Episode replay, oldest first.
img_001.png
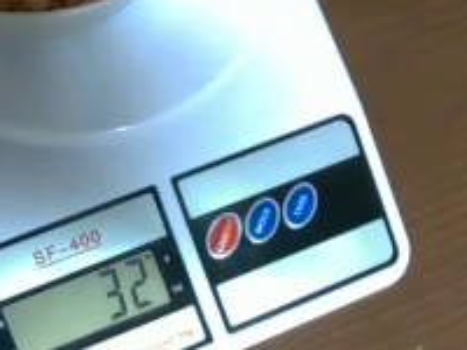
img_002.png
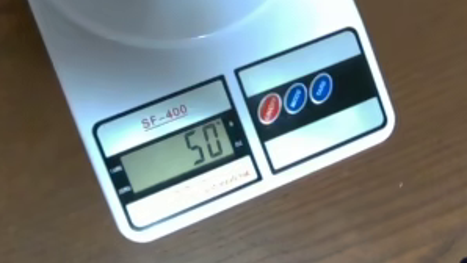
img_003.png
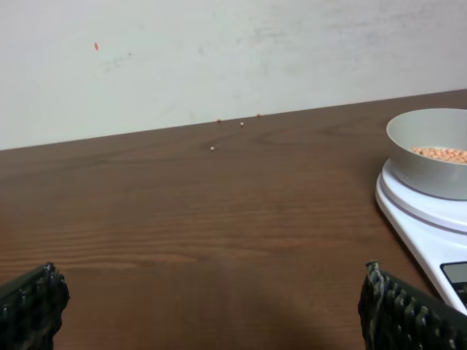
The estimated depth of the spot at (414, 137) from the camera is 14.3 inches.
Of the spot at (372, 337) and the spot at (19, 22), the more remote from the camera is the spot at (19, 22).
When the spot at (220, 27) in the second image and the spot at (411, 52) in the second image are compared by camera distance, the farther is the spot at (411, 52) in the second image.
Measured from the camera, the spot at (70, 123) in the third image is 23.7 inches away.
